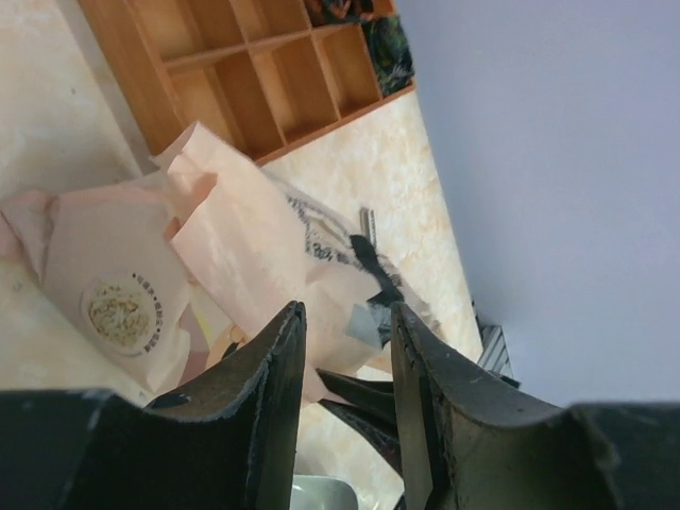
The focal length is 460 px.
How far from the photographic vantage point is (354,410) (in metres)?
0.218

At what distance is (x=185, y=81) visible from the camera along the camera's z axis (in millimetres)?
365

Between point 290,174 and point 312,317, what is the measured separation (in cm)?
24.4

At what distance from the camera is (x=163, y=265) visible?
277mm

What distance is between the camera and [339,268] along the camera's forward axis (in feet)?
0.824

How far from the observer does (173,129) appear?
31.7cm

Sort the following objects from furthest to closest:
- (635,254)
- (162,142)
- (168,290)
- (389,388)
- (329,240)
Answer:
(635,254)
(162,142)
(168,290)
(329,240)
(389,388)

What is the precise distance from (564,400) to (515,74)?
0.599 metres

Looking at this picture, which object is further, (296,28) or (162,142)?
(296,28)

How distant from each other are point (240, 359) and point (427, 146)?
24.85 inches

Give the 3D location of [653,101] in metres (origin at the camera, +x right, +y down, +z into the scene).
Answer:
(0.399, -0.195, 0.571)

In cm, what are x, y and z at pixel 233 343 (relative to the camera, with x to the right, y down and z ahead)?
(-6.7, 5.6, 29.0)

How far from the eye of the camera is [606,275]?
70.7 centimetres

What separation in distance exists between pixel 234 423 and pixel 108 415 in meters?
0.029

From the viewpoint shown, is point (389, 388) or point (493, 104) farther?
point (493, 104)

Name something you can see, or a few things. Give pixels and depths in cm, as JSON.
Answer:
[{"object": "bag", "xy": [240, 234], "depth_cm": 19.9}]

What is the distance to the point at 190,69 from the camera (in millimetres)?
360

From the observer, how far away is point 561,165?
668mm
